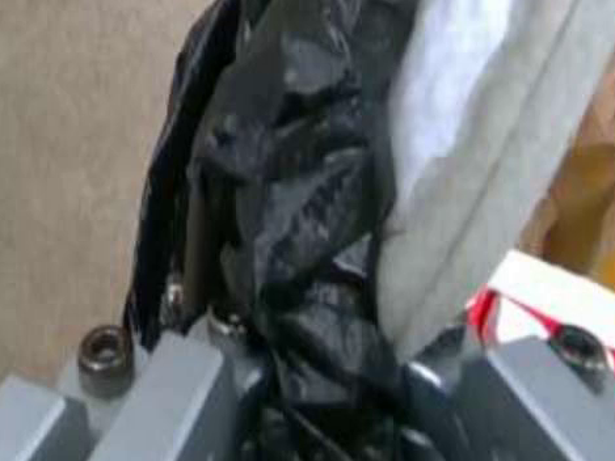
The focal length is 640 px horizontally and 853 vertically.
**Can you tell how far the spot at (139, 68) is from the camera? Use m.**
0.687 metres.

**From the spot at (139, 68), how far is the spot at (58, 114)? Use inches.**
4.3 inches.

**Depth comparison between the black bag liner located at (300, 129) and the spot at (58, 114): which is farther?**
The spot at (58, 114).

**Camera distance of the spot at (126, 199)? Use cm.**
62.8 centimetres.

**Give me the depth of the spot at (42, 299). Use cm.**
55.4 centimetres.

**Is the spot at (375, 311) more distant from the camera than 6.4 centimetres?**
Yes.

